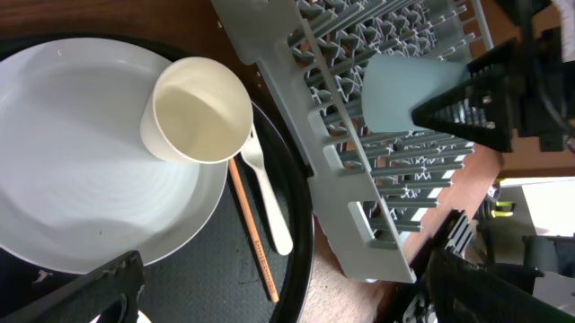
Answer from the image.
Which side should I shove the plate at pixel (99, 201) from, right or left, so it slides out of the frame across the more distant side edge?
left
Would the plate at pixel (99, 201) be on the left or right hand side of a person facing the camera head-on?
right
